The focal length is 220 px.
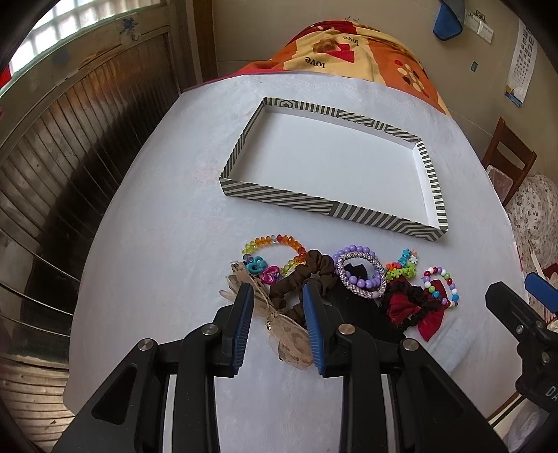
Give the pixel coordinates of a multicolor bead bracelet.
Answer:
(443, 288)

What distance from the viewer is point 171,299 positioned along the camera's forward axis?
0.707 feet

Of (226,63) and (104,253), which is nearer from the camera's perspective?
(104,253)

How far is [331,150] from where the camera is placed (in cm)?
34.1

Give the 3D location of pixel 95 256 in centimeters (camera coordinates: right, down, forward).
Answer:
(-27.0, 3.4, 22.8)

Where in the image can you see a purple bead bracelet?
[363,279]

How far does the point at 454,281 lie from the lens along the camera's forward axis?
238 mm

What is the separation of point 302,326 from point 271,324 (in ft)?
0.101

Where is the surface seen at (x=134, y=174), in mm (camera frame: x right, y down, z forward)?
(-252, -103, 300)

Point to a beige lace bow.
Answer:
[283, 328]

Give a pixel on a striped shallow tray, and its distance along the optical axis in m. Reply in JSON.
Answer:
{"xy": [279, 200], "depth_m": 0.270}

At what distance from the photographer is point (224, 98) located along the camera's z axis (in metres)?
0.390

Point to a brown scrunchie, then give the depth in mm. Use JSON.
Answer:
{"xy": [307, 275], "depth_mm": 212}

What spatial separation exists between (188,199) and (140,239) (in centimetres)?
8.9

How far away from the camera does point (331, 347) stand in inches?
2.79

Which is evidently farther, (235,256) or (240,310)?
(235,256)

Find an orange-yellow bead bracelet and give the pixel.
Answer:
[275,240]

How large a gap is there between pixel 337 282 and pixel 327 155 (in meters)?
0.219

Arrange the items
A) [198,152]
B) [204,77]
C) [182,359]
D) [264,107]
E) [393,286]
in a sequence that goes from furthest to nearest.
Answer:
[204,77], [264,107], [198,152], [393,286], [182,359]

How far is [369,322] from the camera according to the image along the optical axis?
0.189m

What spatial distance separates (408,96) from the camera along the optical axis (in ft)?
1.273

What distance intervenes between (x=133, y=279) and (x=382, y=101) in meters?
0.582

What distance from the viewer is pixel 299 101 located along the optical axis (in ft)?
1.147
